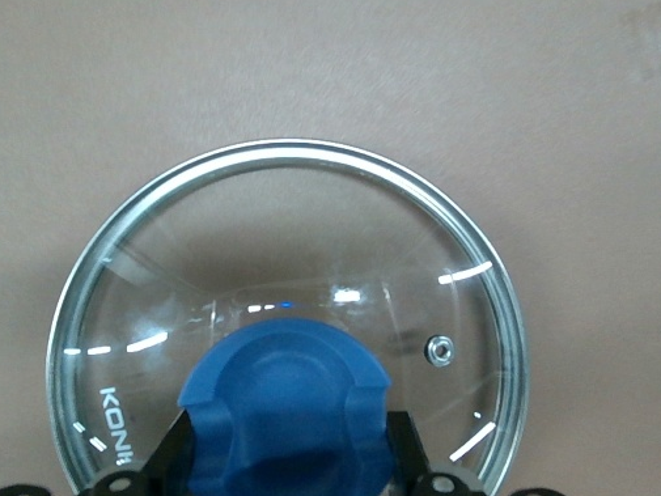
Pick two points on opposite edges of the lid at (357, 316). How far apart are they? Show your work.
Actual size ≈ 17.1 cm
Opposite edges: (57, 313), (520, 318)
Size in pixels = √((520 - 57)² + (318 - 313)²) = 463 px
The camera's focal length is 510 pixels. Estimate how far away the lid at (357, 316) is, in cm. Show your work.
Depth = focal length × actual size / size in pixels = 510 × 17.1 / 463 = 18.8 cm
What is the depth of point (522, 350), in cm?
19.0
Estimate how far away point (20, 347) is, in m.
0.193
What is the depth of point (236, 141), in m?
0.194
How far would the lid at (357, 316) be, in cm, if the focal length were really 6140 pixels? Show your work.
Depth = focal length × actual size / size in pixels = 6140 × 17.1 / 463 = 226.8 cm
